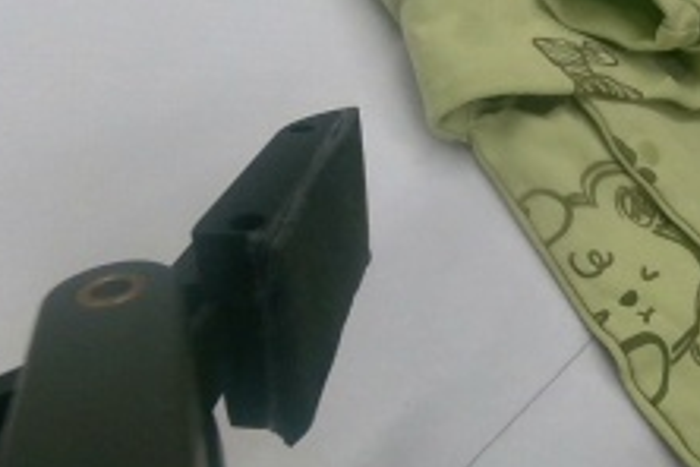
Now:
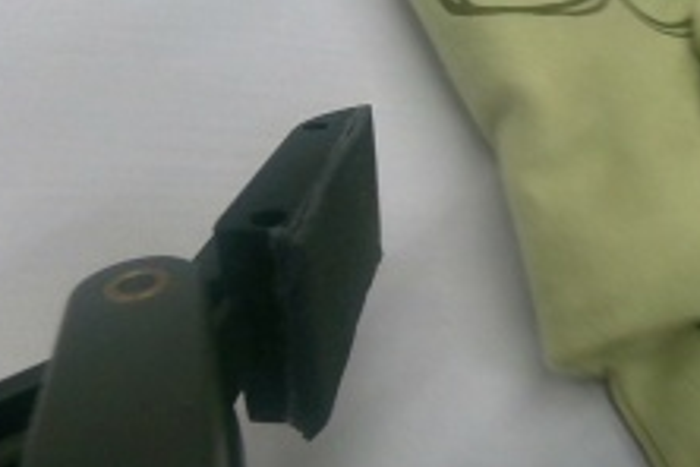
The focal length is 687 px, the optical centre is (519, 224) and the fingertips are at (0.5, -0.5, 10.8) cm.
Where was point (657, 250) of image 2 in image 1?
[493, 60]
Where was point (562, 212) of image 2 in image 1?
[435, 41]
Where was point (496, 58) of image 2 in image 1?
out of view
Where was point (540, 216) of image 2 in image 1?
[422, 43]
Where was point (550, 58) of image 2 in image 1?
out of view
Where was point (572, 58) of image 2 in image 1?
out of view
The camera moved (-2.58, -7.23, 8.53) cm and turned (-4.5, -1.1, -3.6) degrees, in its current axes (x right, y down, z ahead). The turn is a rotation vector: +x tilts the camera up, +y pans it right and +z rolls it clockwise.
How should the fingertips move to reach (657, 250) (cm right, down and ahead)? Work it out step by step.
Same point in image 1: (493, 60)
Lens distortion: small
Without the rotation = (493, 60) rotated by (4.5, 1.1, 3.6) degrees = (518, 1)
Parallax in y = 1 - 250 = -249 px
Pixels from centre = 1 - 224 = -223 px
Depth = (focal length · move down - pixels from centre · move ahead) / parallax = (687 · (-7.23) - (-223) · 8.53) / (-249) = (-4967.01 - (-1902.19)) / (-249) = -3064.82 / (-249) = 12.3 cm
Right of the camera = (x - centre x) · depth / focal length = (657 - 519) · 12.3 / 687 = 2.5 cm
Down from the camera = (y - centre y) · depth / focal length = (250 - 224) · 12.3 / 687 = 0.5 cm
From the fingertips = (right, down, depth) - fingertips = (2.5, 0.5, 12.3) - (0.5, -0.5, 10.8) = (2.0, 1.0, 1.5) cm
If I closed now, would that point be between the fingertips? maybe
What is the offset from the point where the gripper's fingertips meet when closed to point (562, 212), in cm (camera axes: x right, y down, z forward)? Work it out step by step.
Same point in image 1: (435, 41)
Lens distortion: small
Without the rotation = (435, 41) rotated by (4.5, 1.1, 3.6) degrees = (460, -22)
Parallax in y = -22 - 212 = -234 px
Pixels from centre = -22 - 224 = -246 px
Depth = (focal length · move down - pixels from centre · move ahead) / parallax = (687 · (-7.23) - (-246) · 8.53) / (-234) = (-4967.01 - (-2098.38)) / (-234) = -2868.63 / (-234) = 12.3 cm
Right of the camera = (x - centre x) · depth / focal length = (562 - 519) · 12.3 / 687 = 0.8 cm
Down from the camera = (y - centre y) · depth / focal length = (212 - 224) · 12.3 / 687 = -0.2 cm
From the fingertips = (right, down, depth) - fingertips = (0.8, -0.2, 12.3) - (0.5, -0.5, 10.8) = (0.3, 0.3, 1.5) cm
If I closed now, would that point be between the fingertips? maybe
